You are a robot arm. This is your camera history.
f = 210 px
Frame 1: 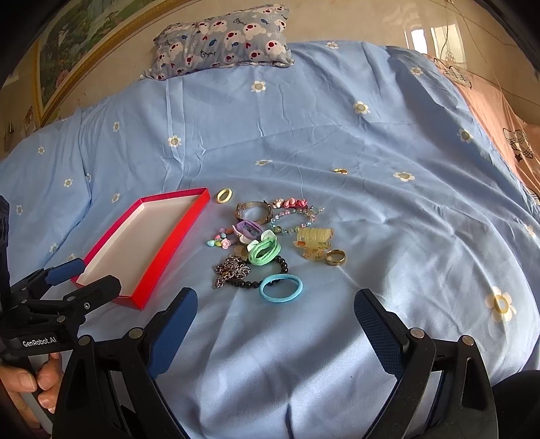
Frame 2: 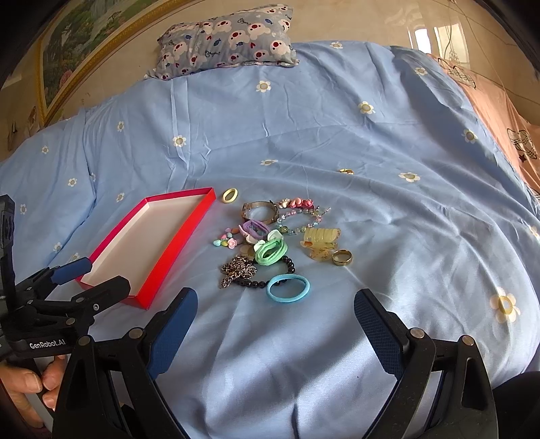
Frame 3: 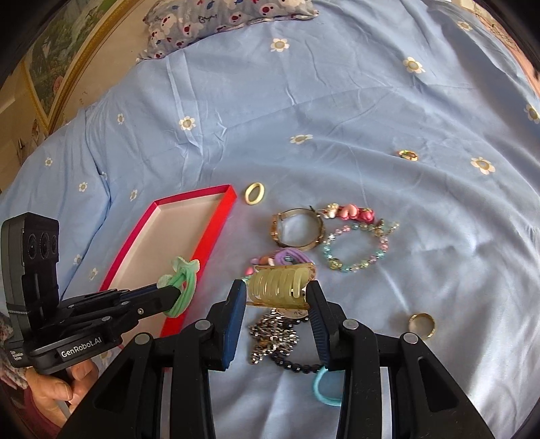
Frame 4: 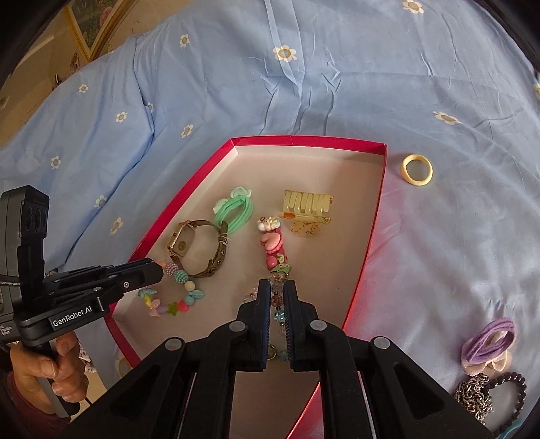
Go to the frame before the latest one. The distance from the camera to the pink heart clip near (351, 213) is 21 centimeters.
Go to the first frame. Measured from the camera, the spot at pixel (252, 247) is 26 centimeters away.
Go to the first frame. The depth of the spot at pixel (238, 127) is 58 centimeters.
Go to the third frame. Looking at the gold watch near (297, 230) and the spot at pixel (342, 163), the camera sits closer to the gold watch near (297, 230).
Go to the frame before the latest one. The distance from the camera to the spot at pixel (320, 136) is 36 centimeters.
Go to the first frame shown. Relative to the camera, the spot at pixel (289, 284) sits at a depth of 21 centimeters.
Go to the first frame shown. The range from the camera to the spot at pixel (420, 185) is 31 centimeters.
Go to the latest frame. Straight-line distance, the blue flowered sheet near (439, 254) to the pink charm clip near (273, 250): 13 centimeters.
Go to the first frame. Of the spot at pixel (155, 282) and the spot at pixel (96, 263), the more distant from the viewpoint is the spot at pixel (96, 263).
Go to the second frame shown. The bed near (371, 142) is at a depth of 47 centimeters.
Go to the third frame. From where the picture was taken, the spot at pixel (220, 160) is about 45 centimeters away.
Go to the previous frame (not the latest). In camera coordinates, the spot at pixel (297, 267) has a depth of 13 centimeters.
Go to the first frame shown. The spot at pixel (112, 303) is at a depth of 23 centimeters.
